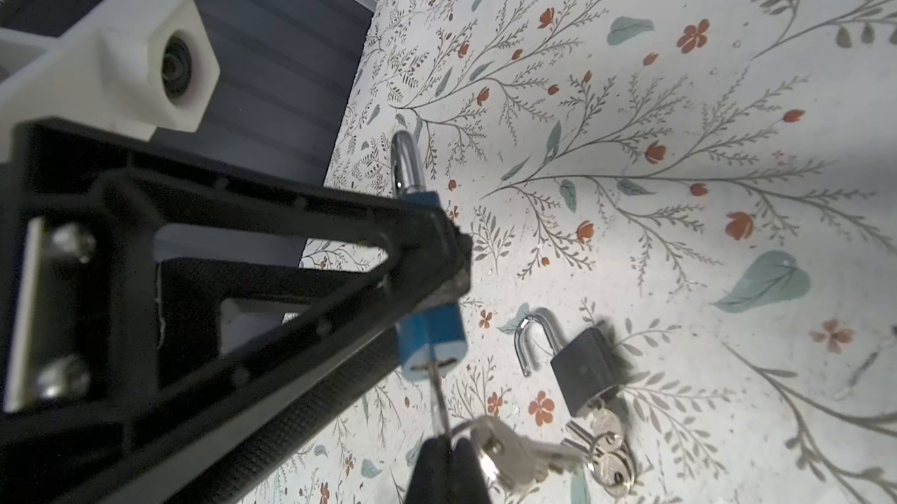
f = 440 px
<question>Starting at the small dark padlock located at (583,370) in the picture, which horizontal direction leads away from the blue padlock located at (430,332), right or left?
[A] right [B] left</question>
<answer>A</answer>
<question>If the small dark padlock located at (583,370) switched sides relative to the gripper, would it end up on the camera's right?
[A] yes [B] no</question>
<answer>B</answer>
